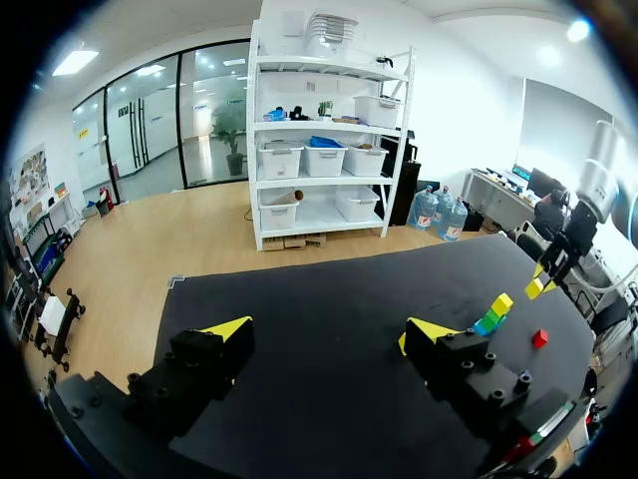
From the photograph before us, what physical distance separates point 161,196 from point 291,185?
8.225 ft

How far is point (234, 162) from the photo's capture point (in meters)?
2.666

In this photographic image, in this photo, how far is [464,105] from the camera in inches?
69.67

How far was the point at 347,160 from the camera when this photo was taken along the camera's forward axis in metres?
1.583

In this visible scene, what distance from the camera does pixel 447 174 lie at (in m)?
2.285

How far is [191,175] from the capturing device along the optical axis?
254.5 cm

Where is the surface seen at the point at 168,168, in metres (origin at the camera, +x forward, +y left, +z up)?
(2.328, 2.396, 1.137)

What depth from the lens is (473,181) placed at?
2387 millimetres

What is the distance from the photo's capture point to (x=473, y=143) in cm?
208.3

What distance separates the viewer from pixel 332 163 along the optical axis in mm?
1404

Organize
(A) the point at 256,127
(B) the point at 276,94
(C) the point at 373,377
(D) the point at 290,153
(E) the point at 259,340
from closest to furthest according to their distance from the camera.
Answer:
(C) the point at 373,377, (E) the point at 259,340, (A) the point at 256,127, (D) the point at 290,153, (B) the point at 276,94

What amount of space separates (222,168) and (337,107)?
6.454ft

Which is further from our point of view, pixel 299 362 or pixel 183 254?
pixel 183 254

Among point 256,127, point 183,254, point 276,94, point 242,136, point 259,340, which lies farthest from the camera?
point 242,136

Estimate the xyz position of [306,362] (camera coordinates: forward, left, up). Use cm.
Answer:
(27.7, 3.3, -17.7)

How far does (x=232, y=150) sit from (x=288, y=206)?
183.7 centimetres

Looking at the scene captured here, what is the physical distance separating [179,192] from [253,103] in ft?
7.613

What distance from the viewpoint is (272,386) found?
23.8 cm

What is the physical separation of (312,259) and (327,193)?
29.54 inches

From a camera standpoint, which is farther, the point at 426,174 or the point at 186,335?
the point at 426,174

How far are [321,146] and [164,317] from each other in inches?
56.73

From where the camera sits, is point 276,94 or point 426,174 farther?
point 426,174

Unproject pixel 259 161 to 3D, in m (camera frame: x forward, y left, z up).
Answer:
(1.429, 0.515, 0.619)
